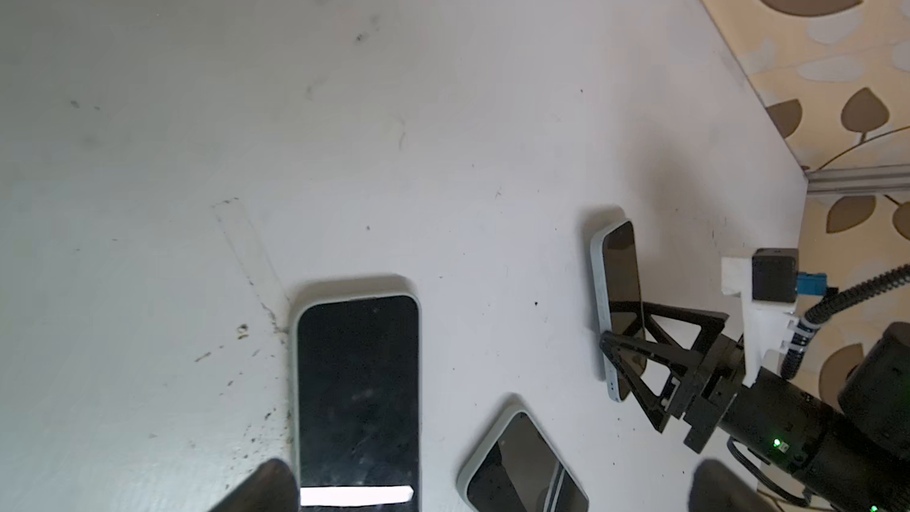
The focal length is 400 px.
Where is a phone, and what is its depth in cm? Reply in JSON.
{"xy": [357, 337], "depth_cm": 22.9}
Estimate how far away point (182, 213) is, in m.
0.187
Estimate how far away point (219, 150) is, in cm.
19.4
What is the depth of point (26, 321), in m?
0.158
